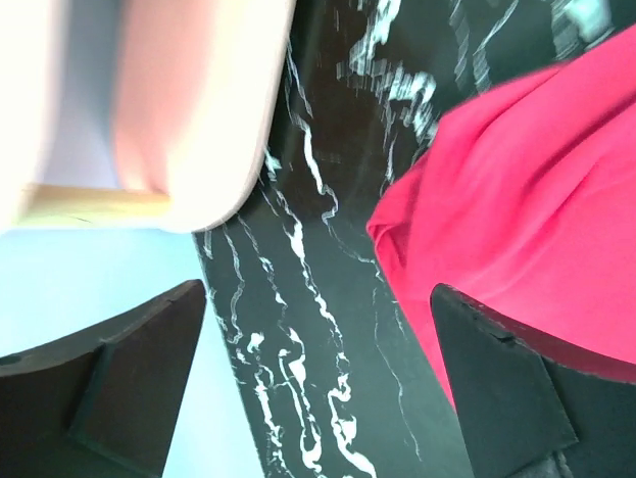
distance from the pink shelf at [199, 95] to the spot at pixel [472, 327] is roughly 30 centimeters
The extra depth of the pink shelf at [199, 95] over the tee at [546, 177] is 10 centimeters.
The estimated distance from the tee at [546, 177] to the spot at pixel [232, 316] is 28 centimeters.
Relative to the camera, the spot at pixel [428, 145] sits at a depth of 28 centimeters.
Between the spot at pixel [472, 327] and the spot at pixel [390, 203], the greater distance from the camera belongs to the spot at pixel [390, 203].
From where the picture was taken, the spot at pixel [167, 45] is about 35 centimeters away.
